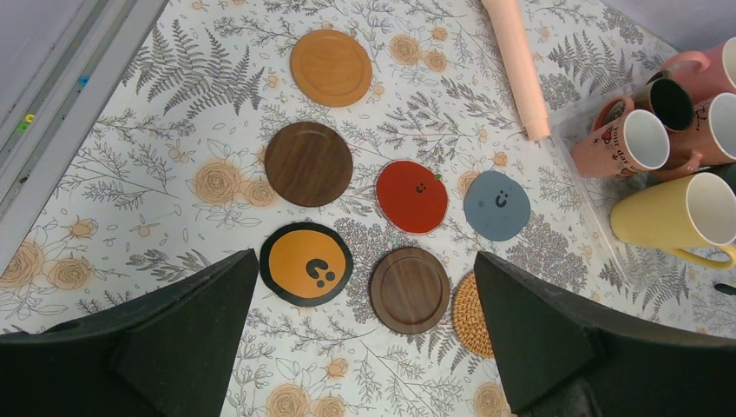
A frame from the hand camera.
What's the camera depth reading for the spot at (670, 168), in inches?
18.3 inches

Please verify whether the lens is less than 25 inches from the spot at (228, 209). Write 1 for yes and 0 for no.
1

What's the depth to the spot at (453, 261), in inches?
16.4 inches

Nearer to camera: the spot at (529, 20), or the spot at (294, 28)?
The spot at (294, 28)

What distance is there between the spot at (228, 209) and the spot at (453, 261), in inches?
9.6 inches

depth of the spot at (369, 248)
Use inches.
15.4 inches

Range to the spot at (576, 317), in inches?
3.2 inches

